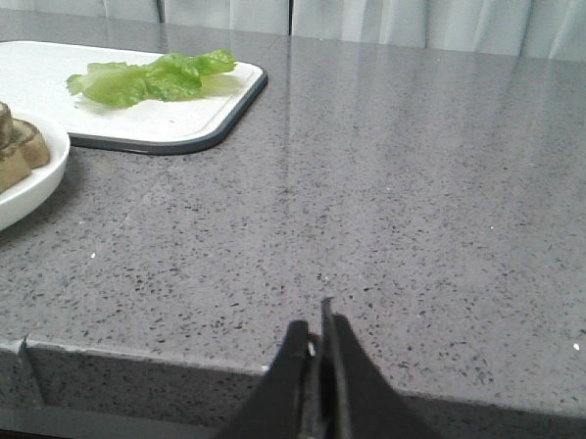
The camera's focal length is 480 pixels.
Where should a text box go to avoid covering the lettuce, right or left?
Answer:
Right
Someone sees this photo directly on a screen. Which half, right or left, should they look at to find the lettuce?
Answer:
Left
